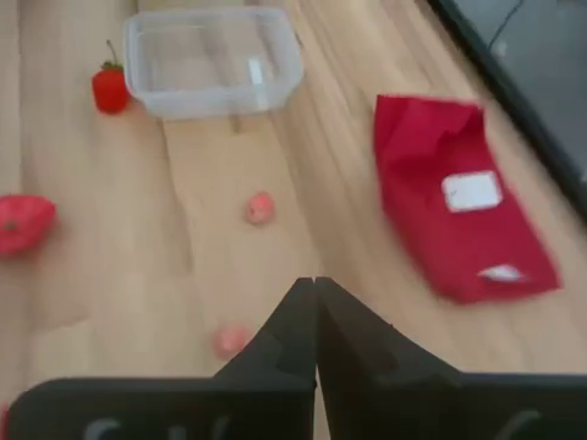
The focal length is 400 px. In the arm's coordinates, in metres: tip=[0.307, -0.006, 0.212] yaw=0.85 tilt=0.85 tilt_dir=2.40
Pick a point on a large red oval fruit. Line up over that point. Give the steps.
Large red oval fruit: at (9, 221)
Spot straight below the gripper: (284, 383)
Error right in the picture ≈ -0.218 m
Error up in the picture ≈ 0.110 m
Picture right, in the arm's axes = (cos(yaw), sin(yaw)) = (cos(0.85), sin(0.85)) = (0.660, 0.751)
Picture up, in the arm's axes = (-sin(yaw), cos(yaw)) = (-0.751, 0.660)
Move = error right × picture right + error up × picture up = -0.218 × (0.660, 0.751) + 0.110 × (-0.751, 0.660) = (-0.226, -0.091) m
Goal = tip + move = (0.307, -0.006) + (-0.226, -0.091) = (0.081, -0.097) m
Length of the move = √((-0.226)² + (-0.091)²) = 0.244 m
Lined up before the move (within 0.02 m)? 0.244 ≥ 0.02, so no
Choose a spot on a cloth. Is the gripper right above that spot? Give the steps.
Cloth: at (476, 251)
Spot straight below the gripper: (284, 383)
Error right in the picture ≈ 0.178 m
Error up in the picture ≈ 0.112 m
Picture right, in the arm's axes = (cos(yaw), sin(yaw)) = (cos(0.85), sin(0.85)) = (0.660, 0.751)
Picture up, in the arm's axes = (-sin(yaw), cos(yaw)) = (-0.751, 0.660)
Move = error right × picture right + error up × picture up = 0.178 × (0.660, 0.751) + 0.112 × (-0.751, 0.660) = (0.033, 0.208) m
Goal = tip + move = (0.307, -0.006) + (0.033, 0.208) = (0.340, 0.202) m
Length of the move = √(0.033² + 0.208²) = 0.211 m
Lined up (within 0.02 m)? 0.211 ≥ 0.02, so no
